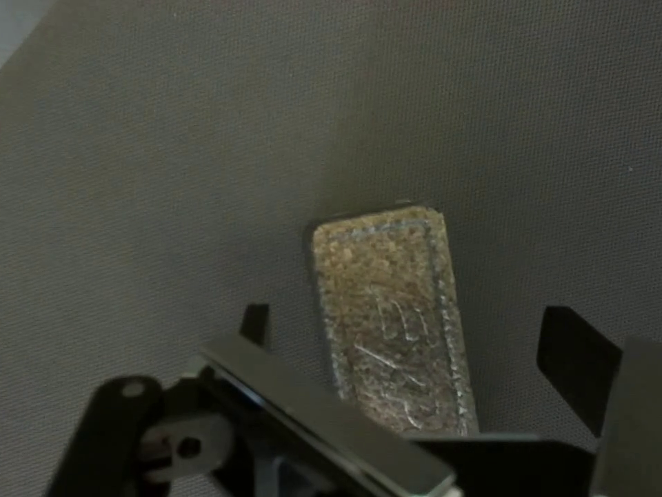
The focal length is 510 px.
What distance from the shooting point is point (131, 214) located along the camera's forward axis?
0.199 m

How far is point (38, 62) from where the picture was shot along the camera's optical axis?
0.630ft

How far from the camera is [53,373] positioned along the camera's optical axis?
0.660ft

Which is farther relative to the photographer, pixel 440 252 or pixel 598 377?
pixel 440 252

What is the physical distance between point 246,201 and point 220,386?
4.22 inches

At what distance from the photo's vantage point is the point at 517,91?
0.204m

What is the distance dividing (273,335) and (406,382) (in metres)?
0.057

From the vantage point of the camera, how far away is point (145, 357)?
7.99 inches

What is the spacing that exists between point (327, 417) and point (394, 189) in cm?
13.0

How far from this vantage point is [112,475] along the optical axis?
0.078 meters

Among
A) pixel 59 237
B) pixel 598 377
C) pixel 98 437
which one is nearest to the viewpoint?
pixel 98 437

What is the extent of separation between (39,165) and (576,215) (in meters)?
0.216

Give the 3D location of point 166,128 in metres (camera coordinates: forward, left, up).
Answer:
(0.198, 0.065, 0.047)

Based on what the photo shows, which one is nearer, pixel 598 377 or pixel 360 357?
pixel 598 377

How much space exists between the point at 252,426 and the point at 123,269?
0.128 m

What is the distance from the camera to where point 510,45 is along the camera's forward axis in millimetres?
202

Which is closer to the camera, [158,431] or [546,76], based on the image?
[158,431]

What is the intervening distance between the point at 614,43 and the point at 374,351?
0.506 ft

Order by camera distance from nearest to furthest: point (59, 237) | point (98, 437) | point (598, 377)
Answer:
point (98, 437), point (598, 377), point (59, 237)

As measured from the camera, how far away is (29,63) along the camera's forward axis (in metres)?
0.192

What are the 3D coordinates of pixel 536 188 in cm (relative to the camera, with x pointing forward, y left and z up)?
(20.8, -8.2, 2.4)

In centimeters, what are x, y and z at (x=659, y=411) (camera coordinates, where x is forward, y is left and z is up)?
(9.6, -6.1, -3.0)

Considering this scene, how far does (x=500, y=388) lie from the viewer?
0.700 ft
